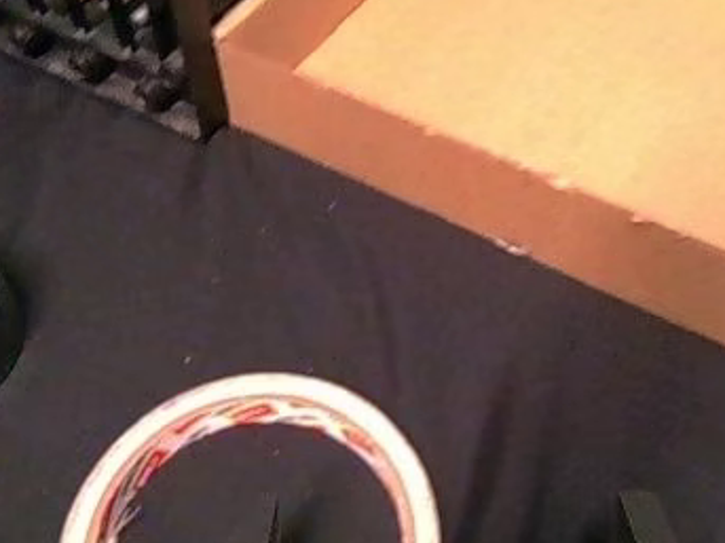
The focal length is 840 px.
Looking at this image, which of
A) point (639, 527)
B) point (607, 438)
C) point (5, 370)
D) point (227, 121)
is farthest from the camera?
point (227, 121)

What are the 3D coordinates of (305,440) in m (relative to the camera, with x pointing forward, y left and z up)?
(0.231, 0.015, -0.047)

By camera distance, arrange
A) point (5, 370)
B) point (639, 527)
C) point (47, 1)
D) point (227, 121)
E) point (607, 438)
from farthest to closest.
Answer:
1. point (47, 1)
2. point (227, 121)
3. point (5, 370)
4. point (607, 438)
5. point (639, 527)

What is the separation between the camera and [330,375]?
243 millimetres

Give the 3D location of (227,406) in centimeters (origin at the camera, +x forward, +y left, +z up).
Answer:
(23.5, 3.7, -3.8)

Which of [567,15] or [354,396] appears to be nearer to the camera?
[354,396]

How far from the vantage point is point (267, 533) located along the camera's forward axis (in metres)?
0.170

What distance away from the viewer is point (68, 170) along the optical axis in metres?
0.300

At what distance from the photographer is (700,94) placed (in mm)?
311

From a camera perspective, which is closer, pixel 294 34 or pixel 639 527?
pixel 639 527

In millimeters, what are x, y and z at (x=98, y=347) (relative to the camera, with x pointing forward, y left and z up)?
(253, 78, -23)

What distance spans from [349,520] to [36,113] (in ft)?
0.655

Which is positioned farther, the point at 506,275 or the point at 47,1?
the point at 47,1

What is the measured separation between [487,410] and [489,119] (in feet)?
0.395

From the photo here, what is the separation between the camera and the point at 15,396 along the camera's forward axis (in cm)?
24.4

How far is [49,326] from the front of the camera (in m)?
0.258

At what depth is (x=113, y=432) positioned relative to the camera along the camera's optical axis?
0.235 metres

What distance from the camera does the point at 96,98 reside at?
0.323 meters

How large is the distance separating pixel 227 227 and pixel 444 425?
0.332 feet

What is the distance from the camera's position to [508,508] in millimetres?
216

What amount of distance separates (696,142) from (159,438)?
0.687ft

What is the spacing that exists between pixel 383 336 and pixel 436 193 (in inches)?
2.05

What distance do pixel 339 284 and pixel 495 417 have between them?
6.6cm
